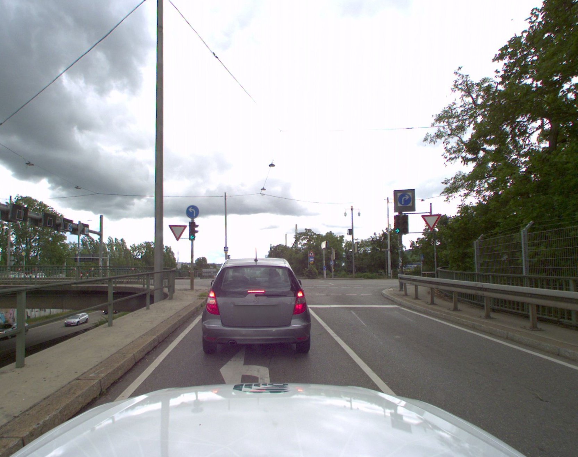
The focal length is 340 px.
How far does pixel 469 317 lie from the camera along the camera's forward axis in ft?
26.9

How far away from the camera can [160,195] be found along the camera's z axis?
1159 cm

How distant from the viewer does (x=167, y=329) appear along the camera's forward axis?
21.0 ft

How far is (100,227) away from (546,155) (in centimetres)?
4216

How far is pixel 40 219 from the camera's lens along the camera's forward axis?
27859 millimetres

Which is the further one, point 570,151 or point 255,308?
point 570,151

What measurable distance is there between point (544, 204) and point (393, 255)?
1582 inches

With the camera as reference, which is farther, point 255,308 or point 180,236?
point 180,236

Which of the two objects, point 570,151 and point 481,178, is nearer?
point 570,151

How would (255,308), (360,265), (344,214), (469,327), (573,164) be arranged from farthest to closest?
1. (360,265)
2. (344,214)
3. (573,164)
4. (469,327)
5. (255,308)

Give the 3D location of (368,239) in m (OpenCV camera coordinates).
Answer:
(13.62, 2.10, 60.78)

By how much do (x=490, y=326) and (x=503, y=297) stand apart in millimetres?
788

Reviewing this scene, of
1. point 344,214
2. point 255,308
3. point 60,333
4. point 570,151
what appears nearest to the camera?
point 255,308

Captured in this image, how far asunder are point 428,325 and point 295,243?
6677 centimetres

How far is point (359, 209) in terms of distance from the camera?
3046 cm

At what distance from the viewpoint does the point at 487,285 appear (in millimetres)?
8147

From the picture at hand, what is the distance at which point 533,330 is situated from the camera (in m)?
6.70

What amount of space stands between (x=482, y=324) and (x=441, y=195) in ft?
50.1

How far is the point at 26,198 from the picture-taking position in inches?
2838

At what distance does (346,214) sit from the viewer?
99.5 feet

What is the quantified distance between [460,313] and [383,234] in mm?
43023

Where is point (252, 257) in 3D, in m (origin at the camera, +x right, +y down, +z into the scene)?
(-0.66, 0.51, 5.88)

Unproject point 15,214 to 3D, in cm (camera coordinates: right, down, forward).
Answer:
(-2136, -110, 2435)
